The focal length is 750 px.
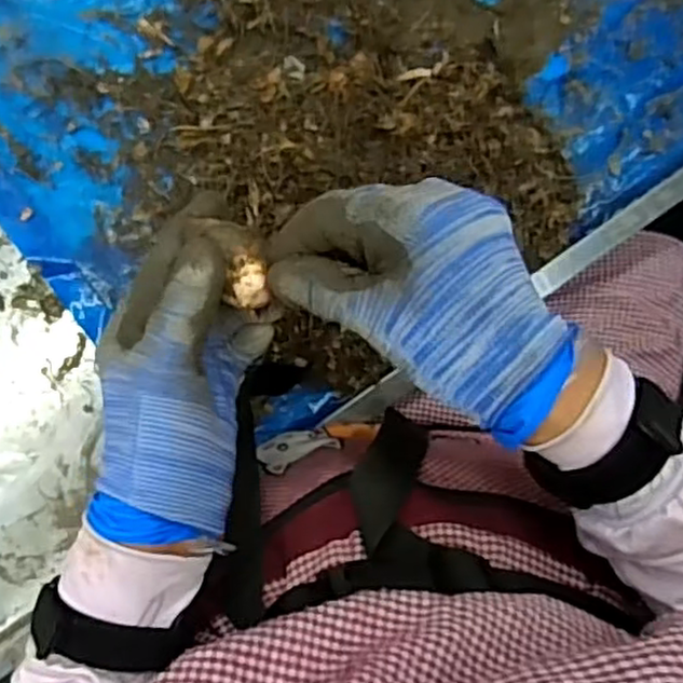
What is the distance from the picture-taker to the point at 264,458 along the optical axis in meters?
0.49

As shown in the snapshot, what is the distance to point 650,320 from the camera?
0.61m

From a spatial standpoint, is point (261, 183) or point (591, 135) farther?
point (591, 135)

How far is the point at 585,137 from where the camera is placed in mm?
590

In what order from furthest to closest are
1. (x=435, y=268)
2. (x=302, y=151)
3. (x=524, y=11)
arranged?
1. (x=524, y=11)
2. (x=302, y=151)
3. (x=435, y=268)

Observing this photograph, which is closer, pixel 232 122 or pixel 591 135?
pixel 232 122

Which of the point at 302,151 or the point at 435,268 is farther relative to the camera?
the point at 302,151

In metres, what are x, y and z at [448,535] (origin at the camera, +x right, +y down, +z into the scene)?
(0.053, 0.099, 0.398)

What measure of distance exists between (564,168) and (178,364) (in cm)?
36.6

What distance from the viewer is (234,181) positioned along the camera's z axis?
1.693 ft

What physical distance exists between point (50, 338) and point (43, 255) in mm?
60

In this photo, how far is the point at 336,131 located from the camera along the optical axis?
1.692 feet

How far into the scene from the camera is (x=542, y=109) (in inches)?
22.87

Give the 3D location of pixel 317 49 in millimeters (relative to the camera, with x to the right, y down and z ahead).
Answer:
(-19, -209, 535)

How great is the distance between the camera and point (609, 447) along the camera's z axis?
0.33m

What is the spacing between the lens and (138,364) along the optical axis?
0.34 meters

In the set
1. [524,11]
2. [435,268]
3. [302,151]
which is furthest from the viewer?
[524,11]

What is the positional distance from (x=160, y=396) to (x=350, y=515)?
130 mm

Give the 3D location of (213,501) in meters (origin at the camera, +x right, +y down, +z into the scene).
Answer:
(-0.062, 0.075, 0.352)

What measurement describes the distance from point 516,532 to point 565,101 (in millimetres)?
335

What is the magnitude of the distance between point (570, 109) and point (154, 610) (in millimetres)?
462

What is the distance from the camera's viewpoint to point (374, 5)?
1.765 ft

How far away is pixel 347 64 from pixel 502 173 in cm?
13.6
